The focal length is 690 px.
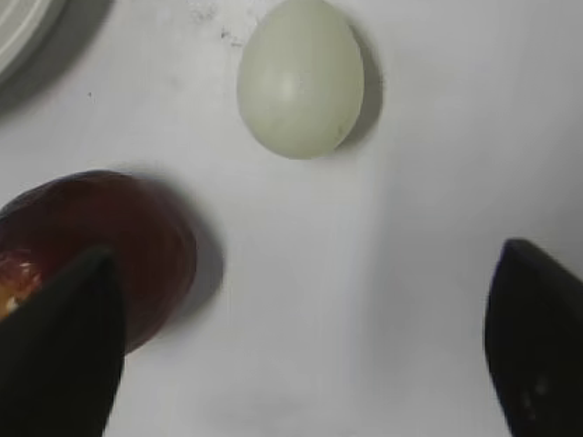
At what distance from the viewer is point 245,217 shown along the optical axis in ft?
0.948

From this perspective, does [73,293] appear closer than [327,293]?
Yes

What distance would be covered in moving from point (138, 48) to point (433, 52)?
12.1 cm

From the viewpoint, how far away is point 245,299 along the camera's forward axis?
0.295 m

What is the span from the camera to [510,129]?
0.868 ft

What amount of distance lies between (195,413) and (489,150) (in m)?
0.168

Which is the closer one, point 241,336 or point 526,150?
point 526,150

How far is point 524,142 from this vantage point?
26.5 centimetres

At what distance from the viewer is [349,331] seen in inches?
11.44

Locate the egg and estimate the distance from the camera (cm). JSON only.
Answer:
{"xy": [300, 77], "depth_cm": 23.0}

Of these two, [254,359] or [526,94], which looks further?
[254,359]

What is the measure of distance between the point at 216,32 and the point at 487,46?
0.108m

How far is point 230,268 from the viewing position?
0.294m

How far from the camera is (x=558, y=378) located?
0.094 m

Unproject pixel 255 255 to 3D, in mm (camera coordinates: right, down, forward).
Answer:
(-15, 15, 291)

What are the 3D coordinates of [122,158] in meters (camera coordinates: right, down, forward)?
(-0.071, -0.025, 0.293)

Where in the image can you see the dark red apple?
(74, 252)

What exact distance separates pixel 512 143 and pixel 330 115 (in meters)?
0.079

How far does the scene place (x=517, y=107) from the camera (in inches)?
10.34
